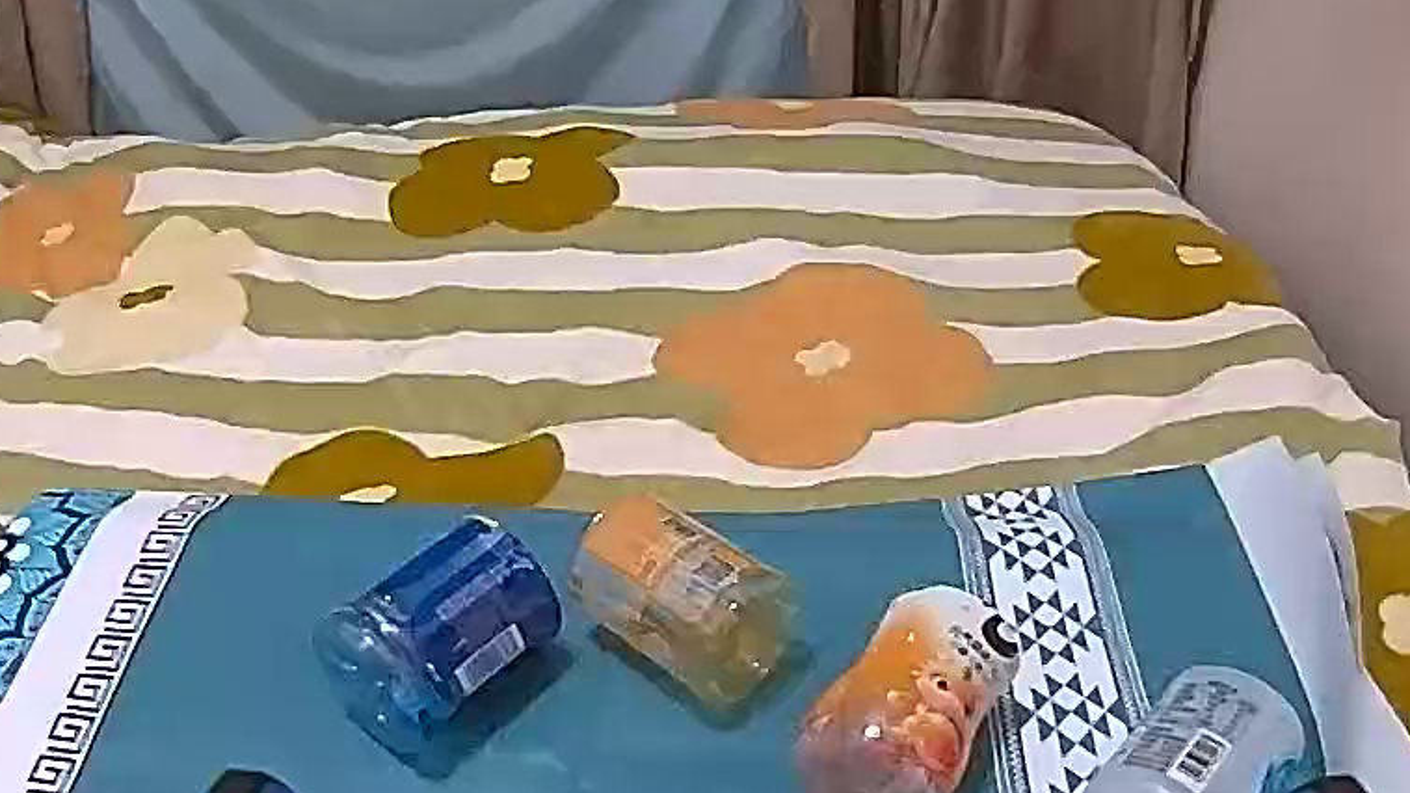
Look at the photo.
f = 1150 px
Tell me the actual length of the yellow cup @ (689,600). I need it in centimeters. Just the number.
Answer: 9.9
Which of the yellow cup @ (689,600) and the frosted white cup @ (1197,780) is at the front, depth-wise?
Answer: frosted white cup
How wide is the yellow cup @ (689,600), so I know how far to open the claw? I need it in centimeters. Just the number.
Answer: 5.9
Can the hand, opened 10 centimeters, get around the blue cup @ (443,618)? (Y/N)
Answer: Y
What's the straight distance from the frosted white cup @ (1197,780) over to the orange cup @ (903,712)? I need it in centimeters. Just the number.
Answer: 10.5
